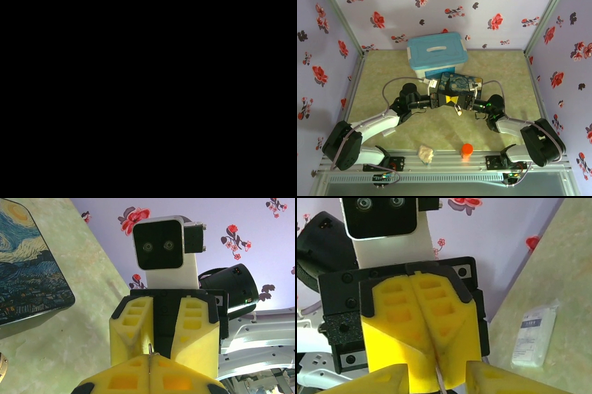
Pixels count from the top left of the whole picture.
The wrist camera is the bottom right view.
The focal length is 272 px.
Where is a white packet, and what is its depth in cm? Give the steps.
Position in the image: (534, 334)
Endpoints: (526, 366), (542, 306)
Size in pixels = √((542 - 526)² + (366 - 306)²) = 62 px
True size ≈ 10.4 cm
Distance = focal length · true size / size in pixels = 272 · 10.4 / 62 = 45.6 cm
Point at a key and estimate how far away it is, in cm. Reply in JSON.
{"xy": [442, 388], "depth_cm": 9.1}
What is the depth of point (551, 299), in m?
0.487
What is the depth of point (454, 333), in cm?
10.2
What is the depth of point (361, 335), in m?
0.166
